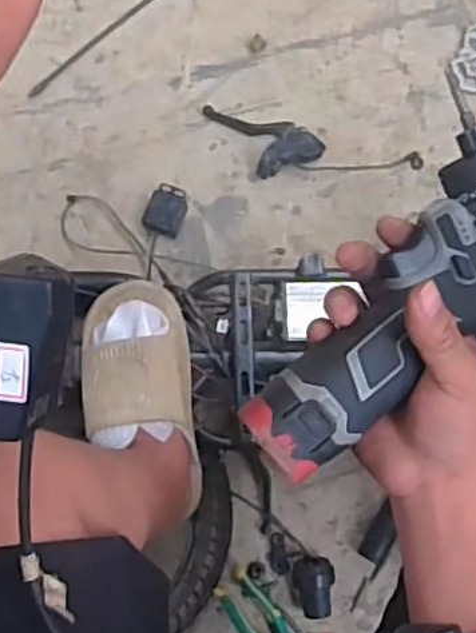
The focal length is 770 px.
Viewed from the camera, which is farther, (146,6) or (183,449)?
(146,6)

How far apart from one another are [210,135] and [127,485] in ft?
1.971

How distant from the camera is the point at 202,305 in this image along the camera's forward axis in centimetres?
94.5

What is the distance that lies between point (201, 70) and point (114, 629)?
0.826 meters

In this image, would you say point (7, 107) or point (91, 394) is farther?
point (7, 107)

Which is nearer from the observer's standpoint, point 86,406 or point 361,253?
point 361,253

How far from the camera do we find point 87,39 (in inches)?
42.70

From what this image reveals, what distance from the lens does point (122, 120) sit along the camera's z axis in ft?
3.515

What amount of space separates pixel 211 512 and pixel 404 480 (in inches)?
20.79

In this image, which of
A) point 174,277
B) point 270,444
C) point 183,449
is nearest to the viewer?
point 270,444

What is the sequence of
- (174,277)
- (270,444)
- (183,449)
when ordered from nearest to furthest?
(270,444) < (183,449) < (174,277)

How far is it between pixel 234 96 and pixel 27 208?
31.5 cm

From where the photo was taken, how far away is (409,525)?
1.369ft

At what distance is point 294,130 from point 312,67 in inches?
4.09

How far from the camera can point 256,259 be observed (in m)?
1.032

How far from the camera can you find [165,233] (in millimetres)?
1024

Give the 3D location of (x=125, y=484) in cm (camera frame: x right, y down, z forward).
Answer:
(-8.7, 13.0, 58.5)

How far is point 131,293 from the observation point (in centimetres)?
84.5

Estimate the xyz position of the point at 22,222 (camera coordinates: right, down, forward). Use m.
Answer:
(-0.285, -0.122, 1.040)

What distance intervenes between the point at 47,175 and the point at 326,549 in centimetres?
61.5

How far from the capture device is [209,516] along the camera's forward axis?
907 mm

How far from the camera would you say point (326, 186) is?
1.049 meters

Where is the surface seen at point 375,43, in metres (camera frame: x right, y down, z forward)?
(0.189, -0.371, 1.084)
